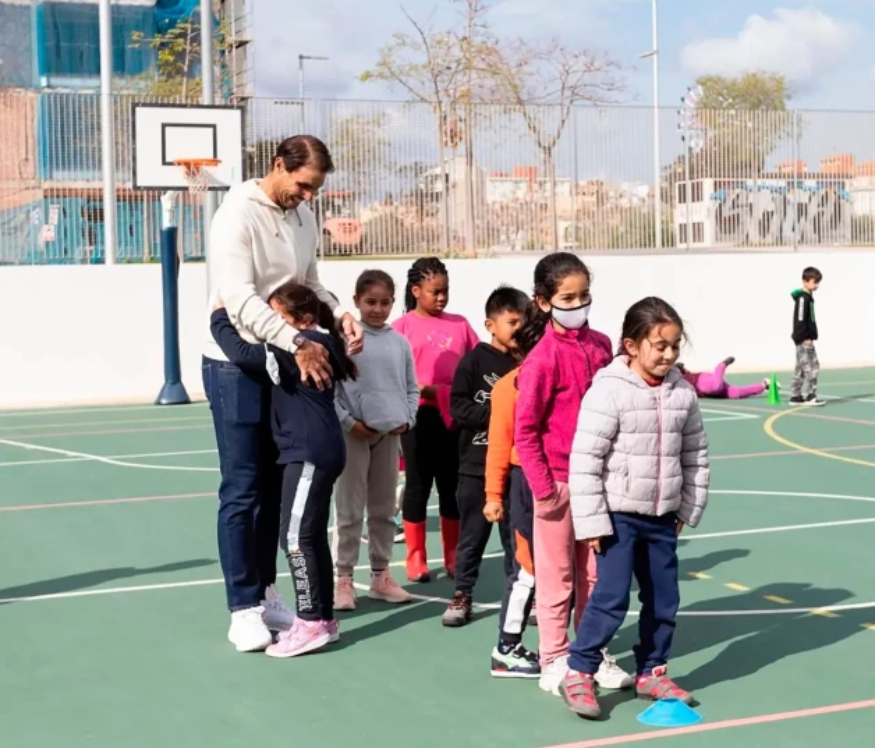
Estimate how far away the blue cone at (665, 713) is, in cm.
523.0
